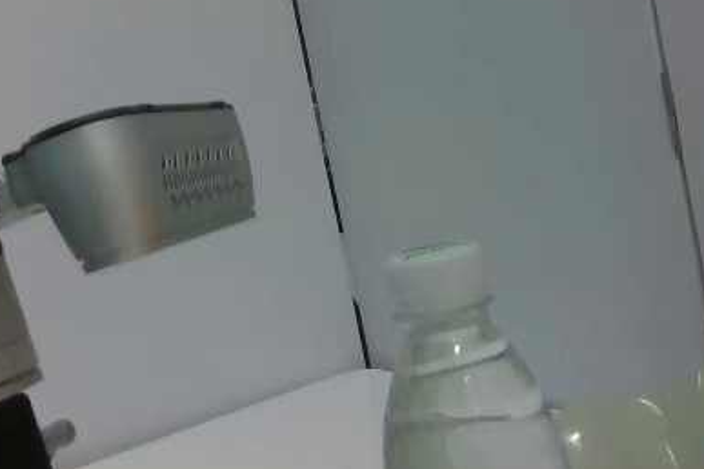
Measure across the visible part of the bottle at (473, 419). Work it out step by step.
Actual size ≈ 5.2 cm
Endpoints: (385, 434), (546, 407)
Size in the image = √((546 - 385)² + (434 - 407)²) = 163 px
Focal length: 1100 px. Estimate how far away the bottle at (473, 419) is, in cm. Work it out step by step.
Depth = focal length · actual size / size in the image = 1100 · 5.2 / 163 = 35.1 cm
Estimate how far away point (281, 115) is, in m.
0.92
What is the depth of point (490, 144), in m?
0.74
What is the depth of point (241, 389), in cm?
89.6
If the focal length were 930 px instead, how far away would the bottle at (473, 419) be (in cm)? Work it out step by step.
Depth = focal length · actual size / size in the image = 930 · 5.2 / 163 = 29.7 cm
